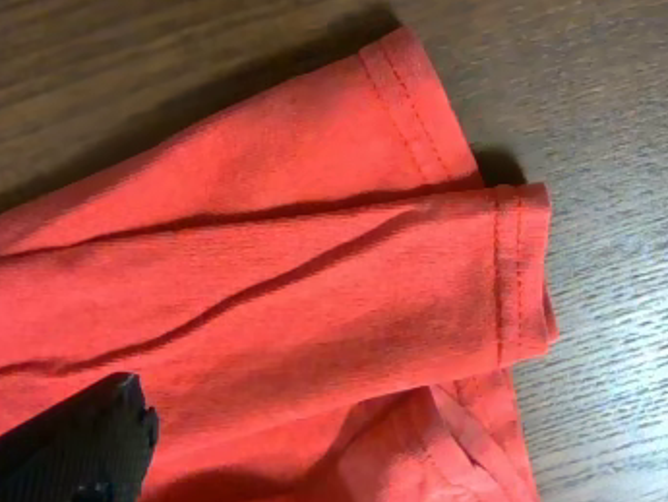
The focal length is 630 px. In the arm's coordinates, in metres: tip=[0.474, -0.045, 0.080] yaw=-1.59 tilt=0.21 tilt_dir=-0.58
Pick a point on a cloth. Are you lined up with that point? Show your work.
Cloth: at (289, 266)
Going straight down, the gripper lands at: (382, 238)
Error right in the picture ≈ -0.025 m
Error up in the picture ≈ -0.008 m
Picture right, in the arm's axes = (cos(yaw), sin(yaw)) = (cos(-1.59), sin(-1.59)) = (-0.019, -1.000)
Picture up, in the arm's axes = (-sin(yaw), cos(yaw)) = (1.000, -0.019)
Move = error right × picture right + error up × picture up = -0.025 × (-0.019, -1.000) + (-0.008) × (1.000, -0.019) = (-0.008, 0.025) m
New position = tip + move = (0.474, -0.045) + (-0.008, 0.025) = (0.466, -0.020) m
Length of the move = √((-0.008)² + 0.025²) = 0.026 m
Lined up (within 0.02 m)? 0.026 ≥ 0.02, so no
